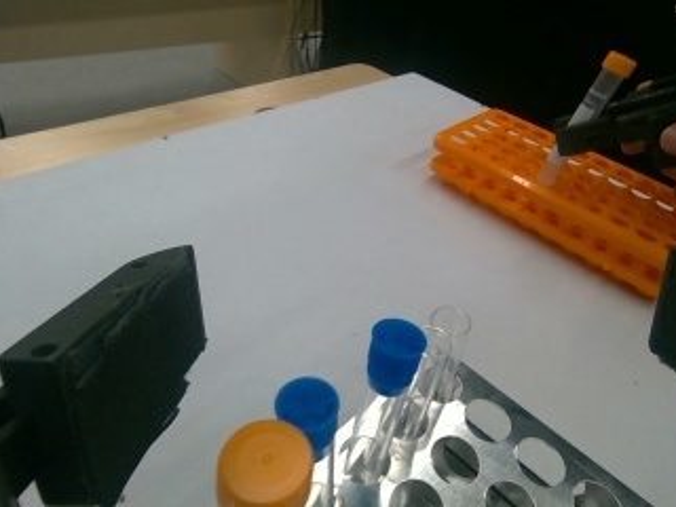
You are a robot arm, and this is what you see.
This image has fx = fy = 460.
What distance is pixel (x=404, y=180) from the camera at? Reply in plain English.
Looks like 44.9 cm.
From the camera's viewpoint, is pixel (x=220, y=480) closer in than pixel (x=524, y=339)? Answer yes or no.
yes
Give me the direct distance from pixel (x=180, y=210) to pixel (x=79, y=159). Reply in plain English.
I'd say 14.4 cm.
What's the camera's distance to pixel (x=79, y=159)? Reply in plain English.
44.5 cm from the camera.
